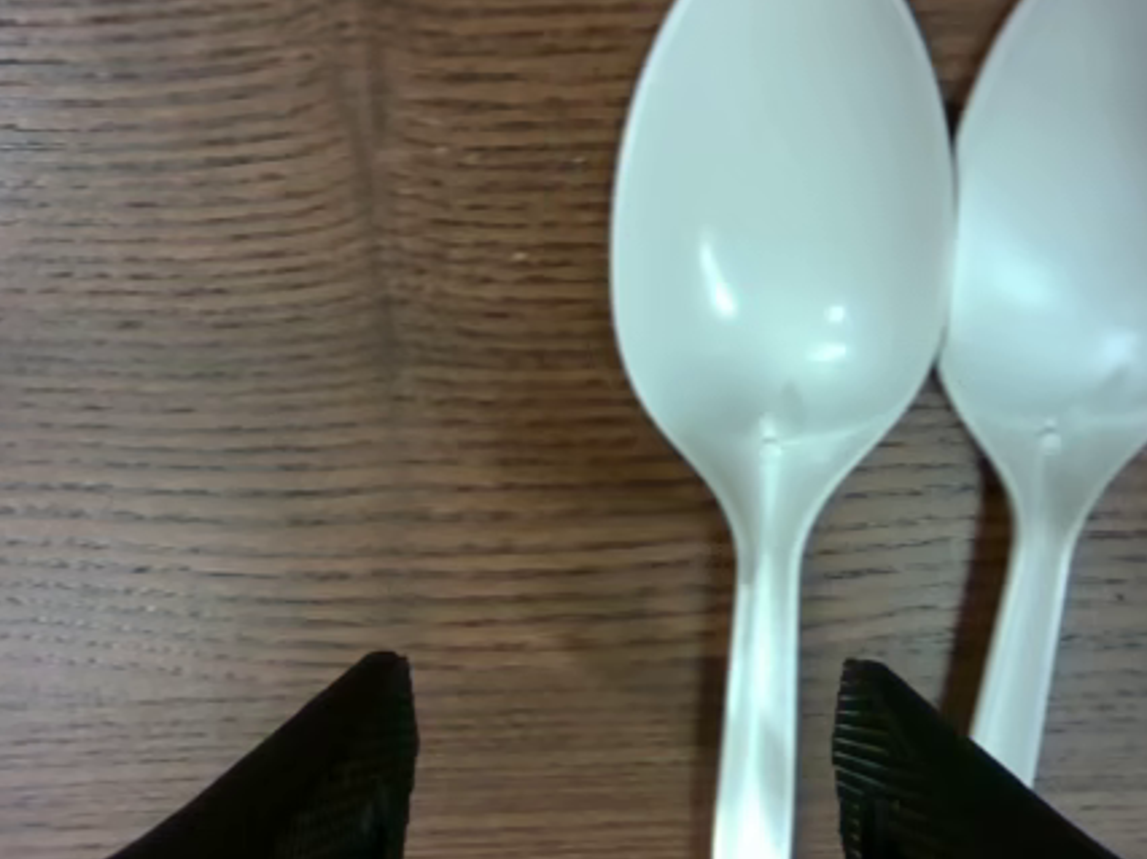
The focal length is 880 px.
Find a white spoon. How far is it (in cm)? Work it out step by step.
Pixel: (782, 200)
Endpoints: (634, 386), (919, 386)
Size in the image = 919 - 634 = 285 px
True size ≈ 3.3 cm
Depth = focal length · true size / size in the image = 880 · 3.3 / 285 = 10.2 cm
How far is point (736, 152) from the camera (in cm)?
9.3
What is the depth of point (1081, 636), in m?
0.124
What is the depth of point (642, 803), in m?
0.132
